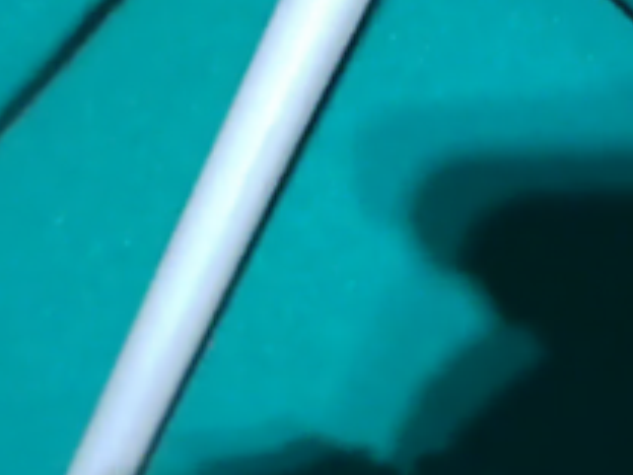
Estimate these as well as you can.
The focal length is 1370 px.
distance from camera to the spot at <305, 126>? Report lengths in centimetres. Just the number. 26.5
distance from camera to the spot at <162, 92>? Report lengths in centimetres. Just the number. 28.2
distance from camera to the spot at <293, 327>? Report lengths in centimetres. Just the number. 28.8
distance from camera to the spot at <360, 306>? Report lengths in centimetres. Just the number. 28.9
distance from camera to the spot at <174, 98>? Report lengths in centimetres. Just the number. 28.2
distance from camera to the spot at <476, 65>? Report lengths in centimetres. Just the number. 28.5
